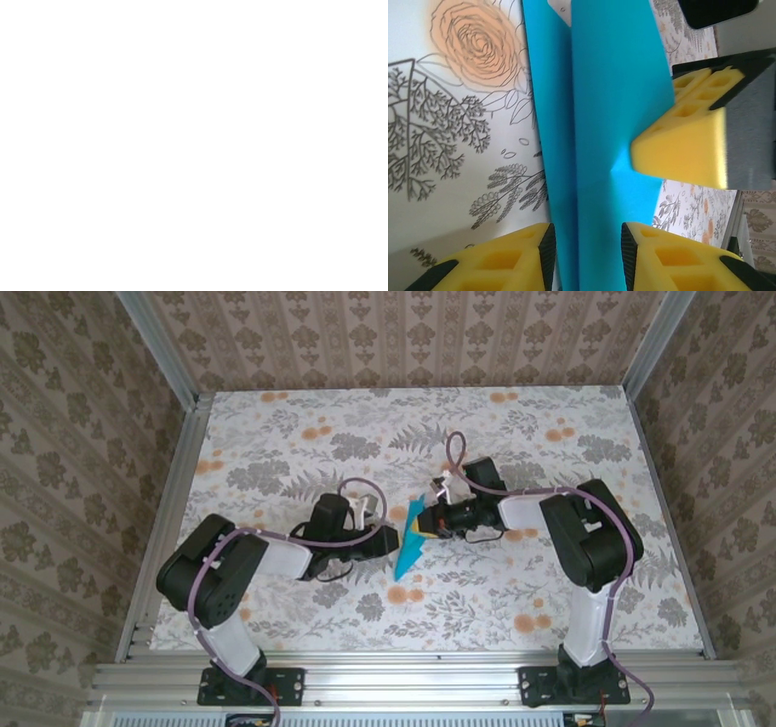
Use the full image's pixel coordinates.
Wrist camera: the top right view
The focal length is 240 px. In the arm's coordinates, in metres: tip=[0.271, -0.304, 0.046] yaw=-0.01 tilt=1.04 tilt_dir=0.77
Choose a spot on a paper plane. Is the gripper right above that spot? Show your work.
Paper plane: pixel (612, 91)
Where the gripper would land: (536, 225)
Error right in the image ≈ 0.008 m
Error up in the image ≈ 0.060 m
Image right, in the arm's axes = (cos(yaw), sin(yaw)) = (cos(-0.01), sin(-0.01)) = (1.000, -0.010)
Image up, in the arm's axes = (-sin(yaw), cos(yaw)) = (0.010, 1.000)
Move = error right * image right + error up * image up = 0.008 * (1.000, -0.010) + 0.060 * (0.010, 1.000) = (0.009, 0.060) m
Goal = tip + move = (0.271, -0.304) + (0.009, 0.060) = (0.280, -0.244) m
Distance to move = sqrt(0.009^2 + 0.060^2) = 0.061 m
Lined up (within 0.02 m)? 0.061 >= 0.02, so no
